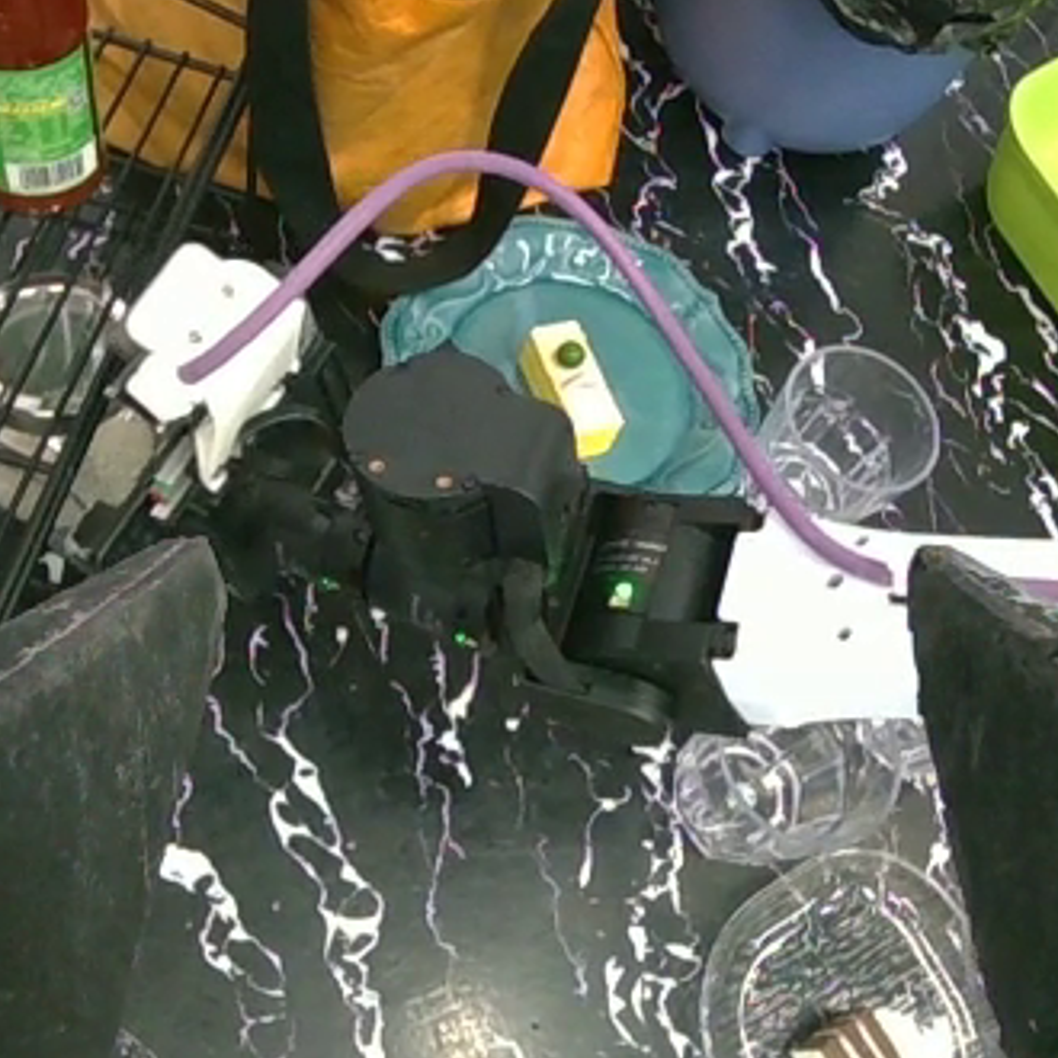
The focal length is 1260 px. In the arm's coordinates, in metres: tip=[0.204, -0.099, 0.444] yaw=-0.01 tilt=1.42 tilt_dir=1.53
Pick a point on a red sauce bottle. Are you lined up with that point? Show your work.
Red sauce bottle: at (8, 8)
Where the gripper would land if lowered vertically: (299, 984)
Error right in the picture ≈ -0.146 m
Error up in the picture ≈ 0.262 m
Picture right, in the arm's axes = (cos(yaw), sin(yaw)) = (cos(-0.01), sin(-0.01)) = (1.000, -0.010)
Picture up, in the arm's axes = (-sin(yaw), cos(yaw)) = (0.010, 1.000)
Move = error right × picture right + error up × picture up = -0.146 × (1.000, -0.010) + 0.262 × (0.010, 1.000) = (-0.143, 0.263) m
Goal = tip + move = (0.204, -0.099) + (-0.143, 0.263) = (0.061, 0.164) m
Distance to move = √((-0.143)² + 0.263²) = 0.299 m
Lined up (within 0.02 m)? 0.299 ≥ 0.02, so no
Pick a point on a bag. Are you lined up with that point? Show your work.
Bag: at (370, 72)
Where the gripper would land if lowered vertically: (299, 984)
Error right in the picture ≈ -0.024 m, ignoring height (the point only appears right of the landing spot because of the viewpoint)
Error up in the picture ≈ 0.321 m
Picture right, in the arm's axes = (cos(yaw), sin(yaw)) = (cos(-0.01), sin(-0.01)) = (1.000, -0.010)
Picture up, in the arm's axes = (-sin(yaw), cos(yaw)) = (0.010, 1.000)
Move = error right × picture right + error up × picture up = -0.024 × (1.000, -0.010) + 0.321 × (0.010, 1.000) = (-0.021, 0.321) m
Goal = tip + move = (0.204, -0.099) + (-0.021, 0.321) = (0.183, 0.222) m
Distance to move = √((-0.021)² + 0.321²) = 0.322 m
Lined up (within 0.02 m)? 0.322 ≥ 0.02, so no
